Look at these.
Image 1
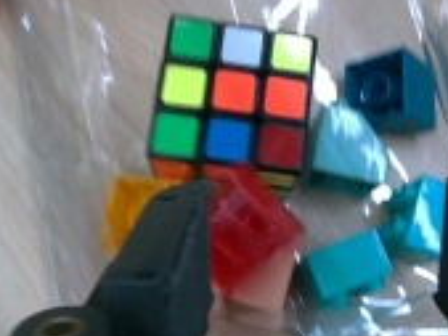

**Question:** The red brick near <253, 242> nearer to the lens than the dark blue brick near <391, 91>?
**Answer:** yes

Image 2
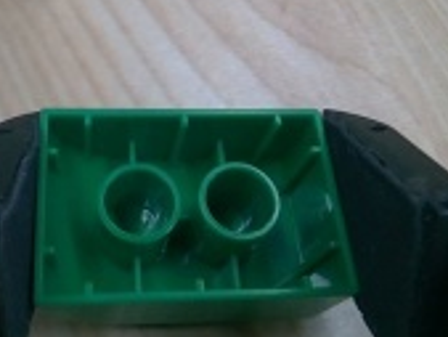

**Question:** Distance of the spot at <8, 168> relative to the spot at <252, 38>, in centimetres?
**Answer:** 7.9

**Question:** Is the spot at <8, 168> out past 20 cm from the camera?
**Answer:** no

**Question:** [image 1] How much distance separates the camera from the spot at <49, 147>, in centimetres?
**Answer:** 26.0

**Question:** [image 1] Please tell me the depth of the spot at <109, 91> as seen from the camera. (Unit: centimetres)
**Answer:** 26.8

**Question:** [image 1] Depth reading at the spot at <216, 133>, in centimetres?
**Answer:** 20.7

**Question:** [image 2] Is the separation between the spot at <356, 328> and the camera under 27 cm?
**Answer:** yes

